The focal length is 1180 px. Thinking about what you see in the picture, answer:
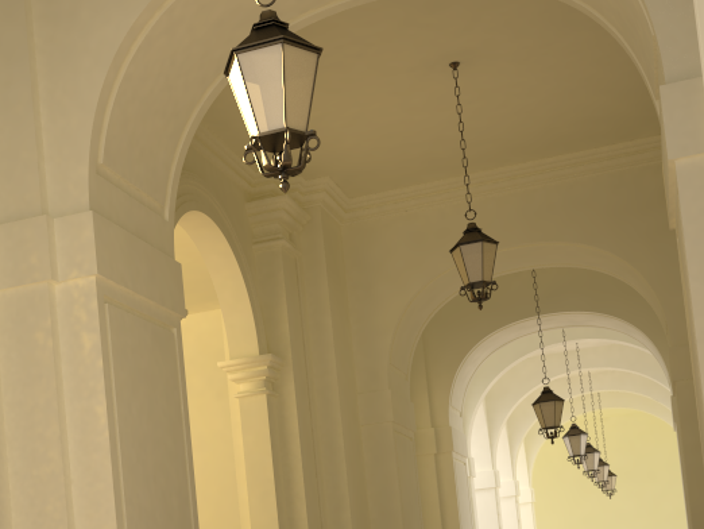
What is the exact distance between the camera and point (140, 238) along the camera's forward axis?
865 cm

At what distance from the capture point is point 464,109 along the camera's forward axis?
1400 cm

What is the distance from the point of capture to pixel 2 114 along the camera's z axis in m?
8.13

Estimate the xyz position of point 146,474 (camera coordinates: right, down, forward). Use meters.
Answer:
(-1.40, 1.41, 7.93)

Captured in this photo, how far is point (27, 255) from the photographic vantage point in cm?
779

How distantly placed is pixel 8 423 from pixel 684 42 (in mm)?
4654

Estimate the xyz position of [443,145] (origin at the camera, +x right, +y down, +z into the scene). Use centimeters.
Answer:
(107, -138, 1495)

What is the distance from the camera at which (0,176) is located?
8.02 m

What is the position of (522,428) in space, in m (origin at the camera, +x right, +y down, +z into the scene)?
(4.68, 4.45, 32.58)

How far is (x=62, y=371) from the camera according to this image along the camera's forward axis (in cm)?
769

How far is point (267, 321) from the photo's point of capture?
1464 cm

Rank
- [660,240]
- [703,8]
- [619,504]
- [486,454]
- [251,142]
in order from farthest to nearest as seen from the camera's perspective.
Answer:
[619,504] → [486,454] → [660,240] → [251,142] → [703,8]

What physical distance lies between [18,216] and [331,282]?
7885mm

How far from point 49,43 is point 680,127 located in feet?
13.5

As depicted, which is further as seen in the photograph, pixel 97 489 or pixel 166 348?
pixel 166 348

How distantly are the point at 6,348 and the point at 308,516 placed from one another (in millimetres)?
6934

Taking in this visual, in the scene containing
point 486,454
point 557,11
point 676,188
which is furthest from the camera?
point 486,454

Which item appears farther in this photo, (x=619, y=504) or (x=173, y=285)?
(x=619, y=504)

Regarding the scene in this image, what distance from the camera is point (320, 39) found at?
470 inches

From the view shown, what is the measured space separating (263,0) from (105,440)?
3.34 metres

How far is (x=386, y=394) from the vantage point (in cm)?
1581

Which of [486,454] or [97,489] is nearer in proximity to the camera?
[97,489]

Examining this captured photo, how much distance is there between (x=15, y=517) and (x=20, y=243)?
180 centimetres
